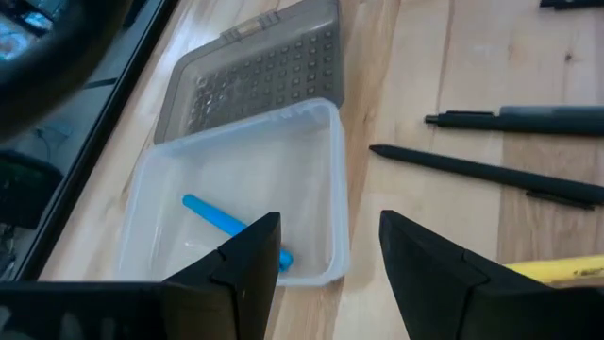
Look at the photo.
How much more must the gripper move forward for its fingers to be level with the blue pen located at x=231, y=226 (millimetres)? 126
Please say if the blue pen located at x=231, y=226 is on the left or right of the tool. left
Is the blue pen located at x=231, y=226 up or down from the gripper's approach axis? down
